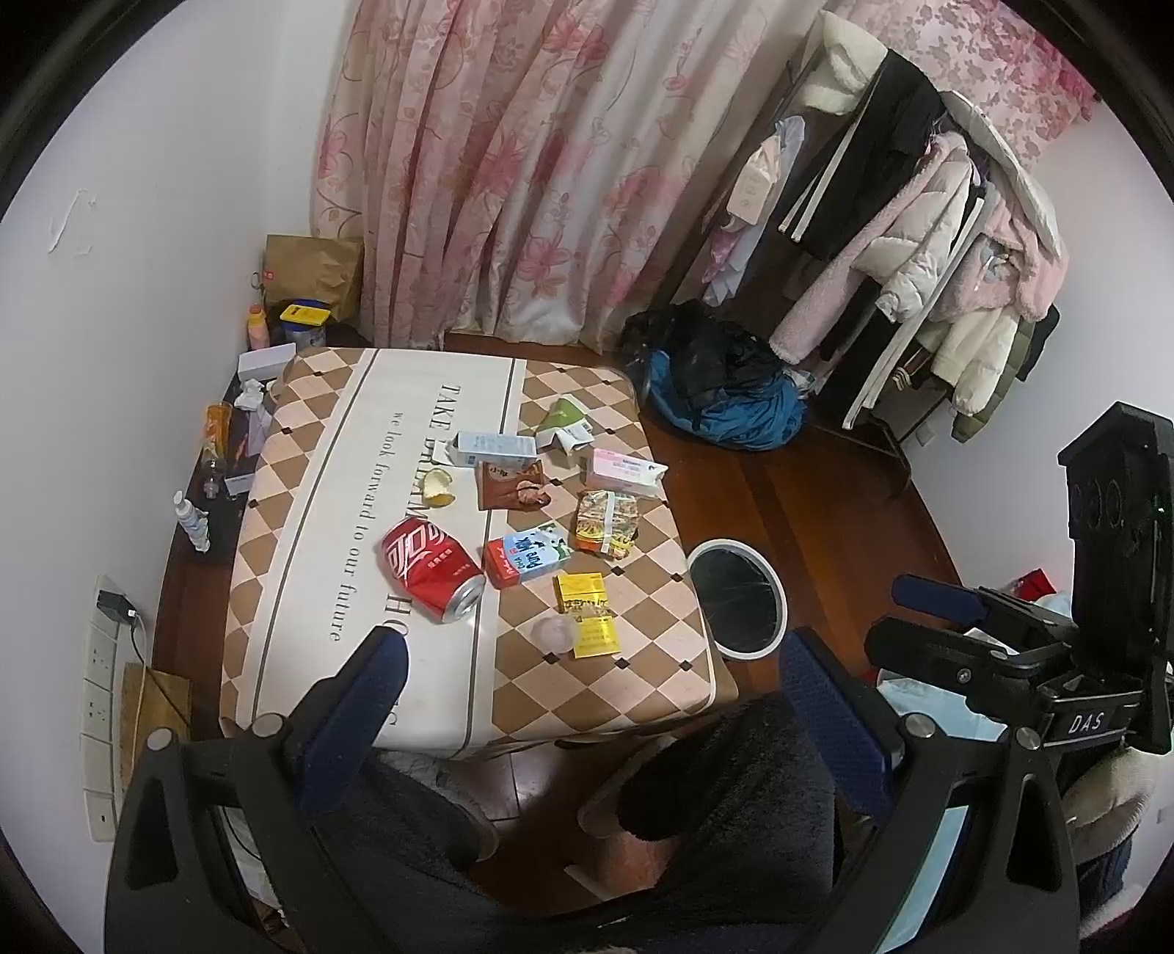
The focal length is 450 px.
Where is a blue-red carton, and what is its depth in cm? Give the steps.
Pixel: (527, 563)
Edges: (520, 531), (534, 578)
Apparent size = sqrt((534 - 520)^2 + (578 - 531)^2) = 49 px
Actual size ≈ 5.5 cm
Distance from the camera = focal length * actual size / apparent size = 450 * 5.5 / 49 = 50.5 cm
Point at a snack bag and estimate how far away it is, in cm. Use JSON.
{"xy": [604, 523], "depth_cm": 55.9}
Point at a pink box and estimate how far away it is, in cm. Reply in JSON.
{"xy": [624, 472], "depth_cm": 60.4}
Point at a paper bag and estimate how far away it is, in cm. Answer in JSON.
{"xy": [312, 267], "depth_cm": 94.2}
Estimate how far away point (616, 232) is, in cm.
118.8
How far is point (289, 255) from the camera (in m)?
0.893
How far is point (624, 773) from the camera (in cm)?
71.6
